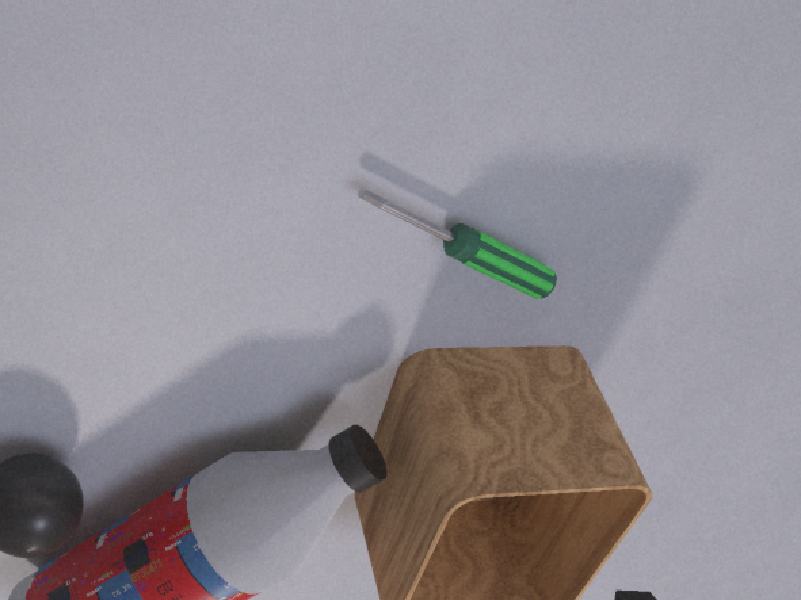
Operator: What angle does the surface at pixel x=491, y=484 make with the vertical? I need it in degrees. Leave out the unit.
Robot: 0
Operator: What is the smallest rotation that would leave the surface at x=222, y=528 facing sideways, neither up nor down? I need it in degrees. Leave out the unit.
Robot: 32
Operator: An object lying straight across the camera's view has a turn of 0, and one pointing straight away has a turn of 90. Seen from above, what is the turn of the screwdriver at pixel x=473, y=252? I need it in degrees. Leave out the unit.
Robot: 40
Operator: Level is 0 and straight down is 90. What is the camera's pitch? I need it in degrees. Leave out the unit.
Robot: 42
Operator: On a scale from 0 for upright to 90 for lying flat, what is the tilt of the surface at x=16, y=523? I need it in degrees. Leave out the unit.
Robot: 52
